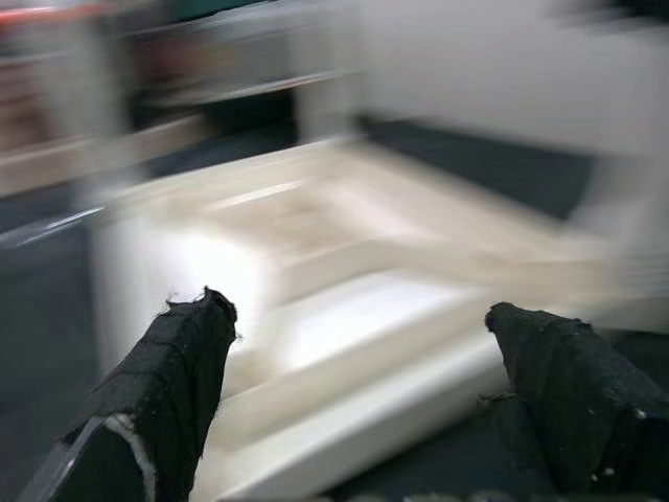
- pixel (637,484) z distance from camera (cm): 6.1
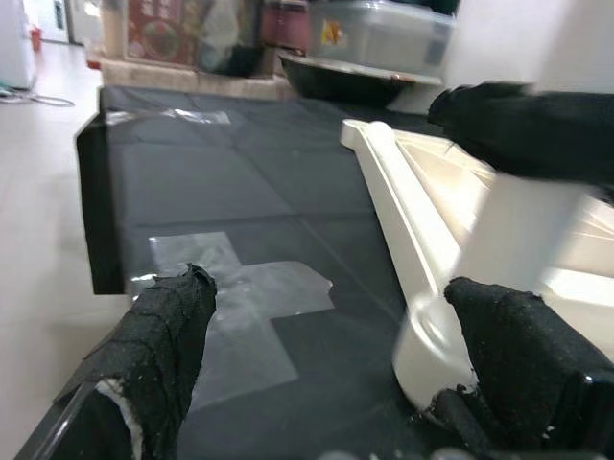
- pixel (177,49) z distance from camera (cm): 107.0
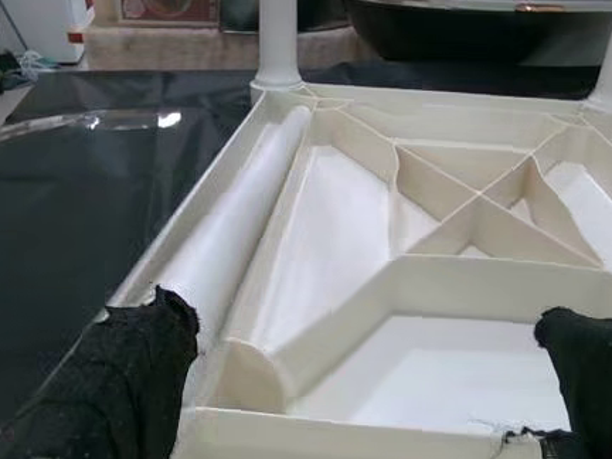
- pixel (393,286) z distance from camera (cm): 26.0
